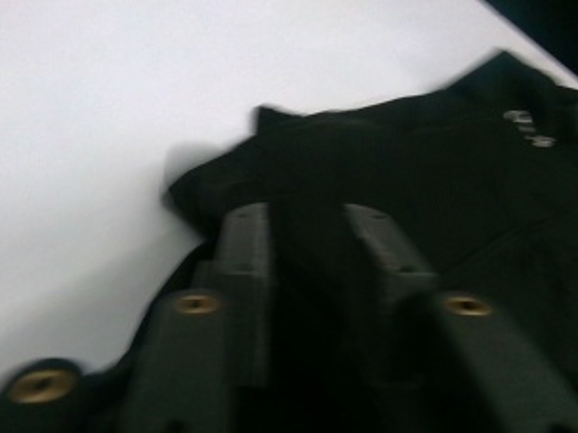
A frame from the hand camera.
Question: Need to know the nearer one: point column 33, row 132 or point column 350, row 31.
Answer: Point column 33, row 132

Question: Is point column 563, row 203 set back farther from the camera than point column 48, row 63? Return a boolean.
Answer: True

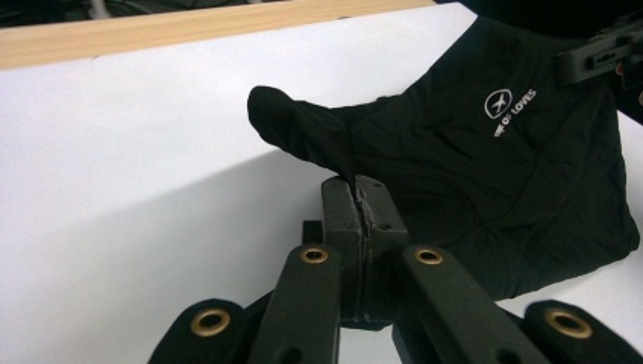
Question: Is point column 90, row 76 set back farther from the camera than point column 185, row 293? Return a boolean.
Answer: True

